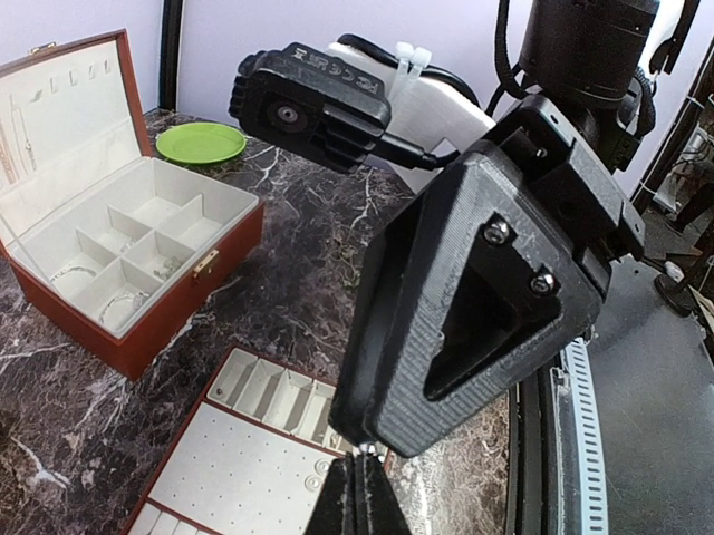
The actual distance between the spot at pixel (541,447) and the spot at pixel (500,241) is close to 0.330 m.
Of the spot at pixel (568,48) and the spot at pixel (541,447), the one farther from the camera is the spot at pixel (541,447).
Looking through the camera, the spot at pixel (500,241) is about 0.101 m away.
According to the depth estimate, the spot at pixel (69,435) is 0.232 m from the camera.
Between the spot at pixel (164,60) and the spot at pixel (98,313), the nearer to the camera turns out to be the spot at pixel (98,313).
